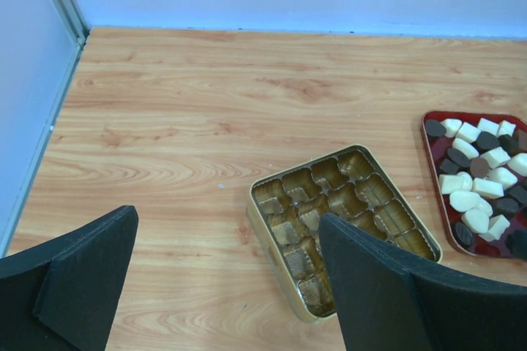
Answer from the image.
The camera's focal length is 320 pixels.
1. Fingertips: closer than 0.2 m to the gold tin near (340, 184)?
no
